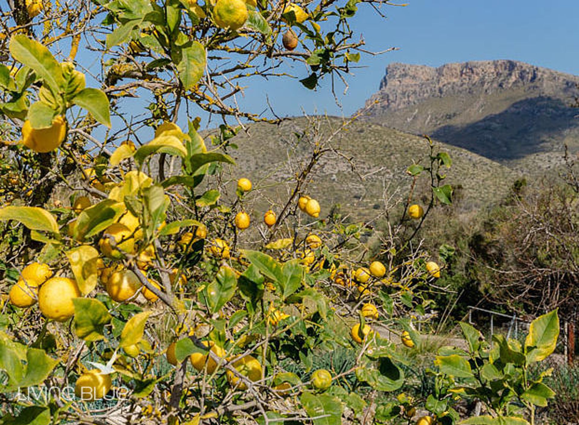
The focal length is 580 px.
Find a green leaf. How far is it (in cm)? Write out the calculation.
Location: (37, 60)
Endpoints: (12, 36), (64, 85)
Apparent size = √((64 - 12)² + (85 - 36)²) = 71 px
Physical size ≈ 9.6 cm
Distance = focal length × physical size / apparent size = 580 × 9.6 / 71 = 78.4 cm
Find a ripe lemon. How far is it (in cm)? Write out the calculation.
Location: (44, 135)
Endpoints: (22, 141), (66, 129)
Apparent size = √((66 - 22)² + (141 - 129)²) = 46 px
Physical size ≈ 6.9 cm
Distance = focal length × physical size / apparent size = 580 × 6.9 / 46 = 87.0 cm
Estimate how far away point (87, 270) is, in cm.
81.5
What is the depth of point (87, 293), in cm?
82.1
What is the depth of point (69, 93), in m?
0.80
